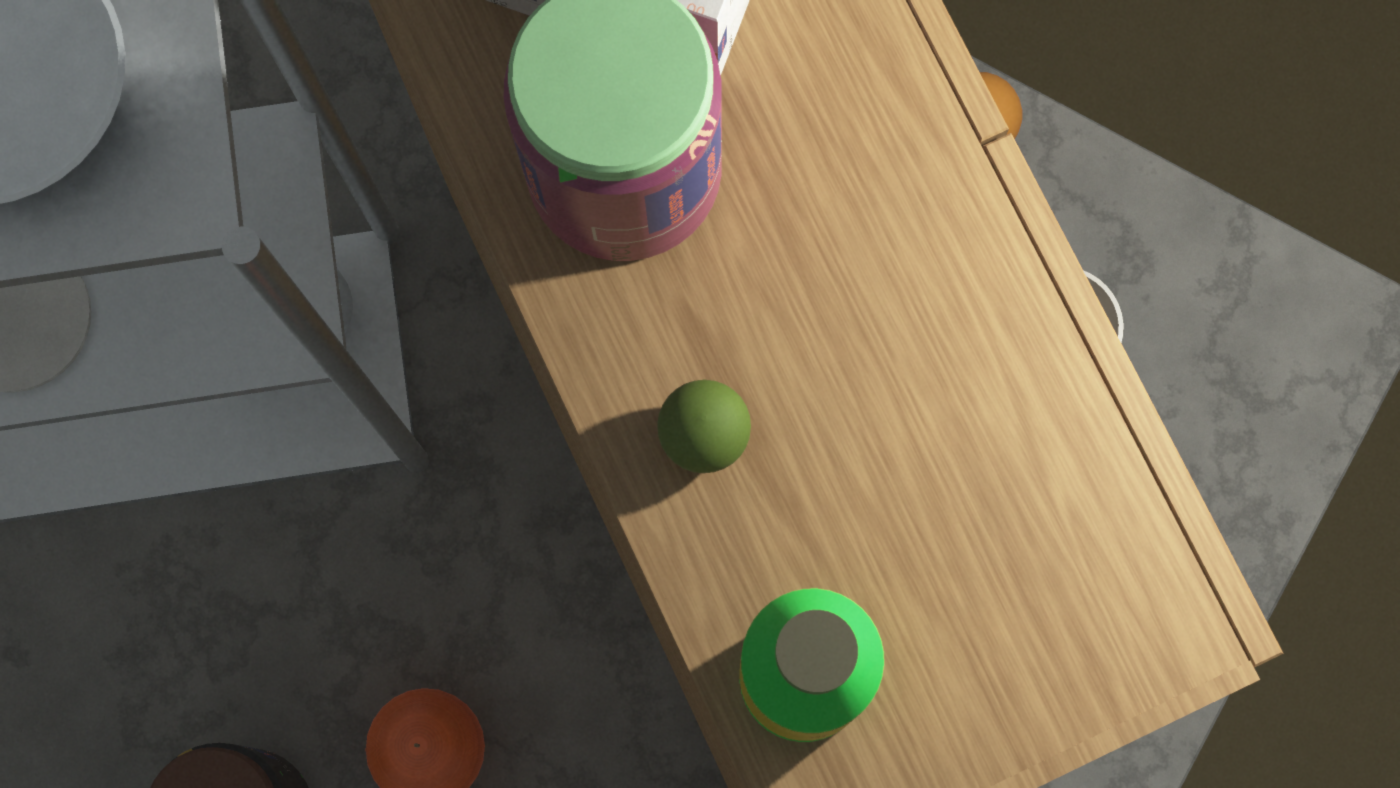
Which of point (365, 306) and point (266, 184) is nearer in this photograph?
point (266, 184)

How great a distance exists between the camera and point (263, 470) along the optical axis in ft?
4.942

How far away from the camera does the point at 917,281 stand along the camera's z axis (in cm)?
96.8

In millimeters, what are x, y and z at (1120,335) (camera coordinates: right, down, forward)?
(273, -38, 1431)

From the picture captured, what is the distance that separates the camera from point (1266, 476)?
4.954 ft

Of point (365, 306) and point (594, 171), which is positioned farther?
point (365, 306)

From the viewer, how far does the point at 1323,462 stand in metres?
1.511

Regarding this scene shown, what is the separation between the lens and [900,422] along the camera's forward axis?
95.6 centimetres

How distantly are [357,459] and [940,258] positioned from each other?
25.36 inches

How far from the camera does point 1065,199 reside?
1.550m

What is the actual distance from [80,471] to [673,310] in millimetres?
686

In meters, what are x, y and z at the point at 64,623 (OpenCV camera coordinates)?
(-0.432, 0.156, 1.498)

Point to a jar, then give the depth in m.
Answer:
[616, 123], 0.850 m

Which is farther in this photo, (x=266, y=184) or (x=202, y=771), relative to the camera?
(x=202, y=771)

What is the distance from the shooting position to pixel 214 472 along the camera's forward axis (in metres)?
1.506

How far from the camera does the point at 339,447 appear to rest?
150.9 cm

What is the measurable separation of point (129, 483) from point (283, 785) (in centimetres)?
25.6

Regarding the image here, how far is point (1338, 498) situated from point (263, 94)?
4.570 feet
